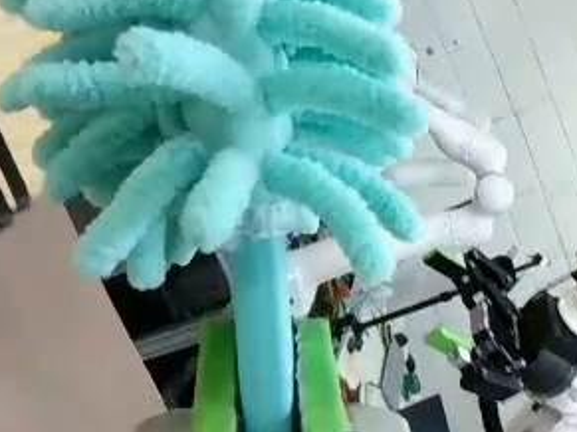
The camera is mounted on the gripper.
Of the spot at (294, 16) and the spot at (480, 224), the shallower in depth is the spot at (294, 16).
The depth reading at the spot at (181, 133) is 10.4 cm.
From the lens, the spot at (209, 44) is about 9.9 cm away.
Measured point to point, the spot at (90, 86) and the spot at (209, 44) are 1.8 cm apart.
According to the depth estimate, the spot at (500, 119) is 339.0 cm from the camera.
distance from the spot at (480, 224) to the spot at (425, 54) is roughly 170.9 cm
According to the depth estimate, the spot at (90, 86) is 9.8 cm from the camera.
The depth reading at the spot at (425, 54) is 334.1 cm.
